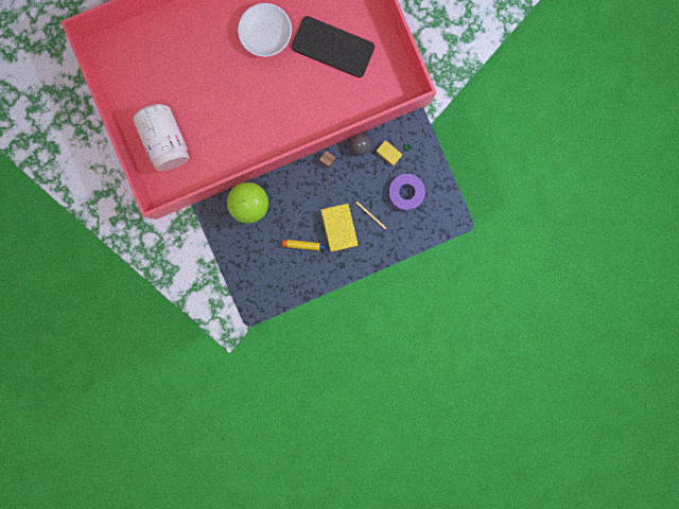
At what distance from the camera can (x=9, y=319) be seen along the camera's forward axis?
1686mm

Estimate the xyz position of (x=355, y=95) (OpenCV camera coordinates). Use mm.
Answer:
(33, -320, 1073)

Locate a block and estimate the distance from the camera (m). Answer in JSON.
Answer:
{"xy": [388, 153], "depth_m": 1.057}

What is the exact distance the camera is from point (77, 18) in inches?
39.63

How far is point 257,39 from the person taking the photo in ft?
3.51

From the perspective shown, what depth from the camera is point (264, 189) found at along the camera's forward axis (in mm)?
1073

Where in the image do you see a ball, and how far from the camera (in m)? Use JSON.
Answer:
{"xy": [360, 144], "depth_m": 1.030}

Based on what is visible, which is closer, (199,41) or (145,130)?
(145,130)

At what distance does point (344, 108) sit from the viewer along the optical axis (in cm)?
107.3

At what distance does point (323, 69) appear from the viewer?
3.521 ft

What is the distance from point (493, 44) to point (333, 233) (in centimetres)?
50.3

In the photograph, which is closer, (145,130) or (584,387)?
(145,130)

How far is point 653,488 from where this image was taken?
1675 mm

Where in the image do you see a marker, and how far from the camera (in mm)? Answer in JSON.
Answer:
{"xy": [303, 245], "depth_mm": 1057}

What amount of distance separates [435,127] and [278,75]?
0.74 meters

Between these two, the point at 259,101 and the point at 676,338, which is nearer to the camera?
the point at 259,101

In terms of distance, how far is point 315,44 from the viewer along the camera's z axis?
1.06 meters

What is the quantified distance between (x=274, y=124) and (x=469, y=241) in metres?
0.84

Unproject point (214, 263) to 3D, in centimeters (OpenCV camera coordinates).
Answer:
(-25.2, 1.8, 107.5)

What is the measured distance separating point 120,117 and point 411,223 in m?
0.62
